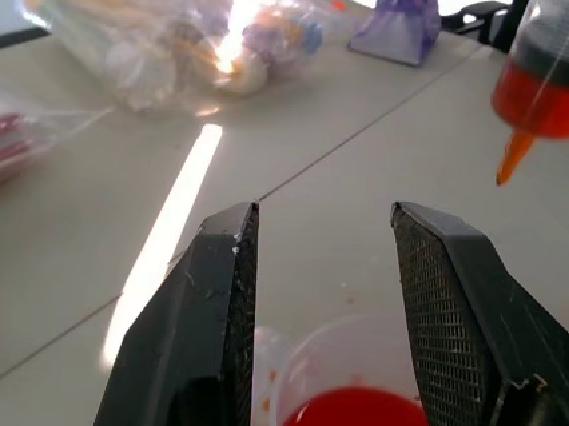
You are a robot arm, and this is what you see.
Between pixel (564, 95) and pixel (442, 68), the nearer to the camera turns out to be pixel (564, 95).
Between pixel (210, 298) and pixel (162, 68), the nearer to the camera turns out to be pixel (210, 298).
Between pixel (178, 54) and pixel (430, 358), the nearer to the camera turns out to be pixel (430, 358).
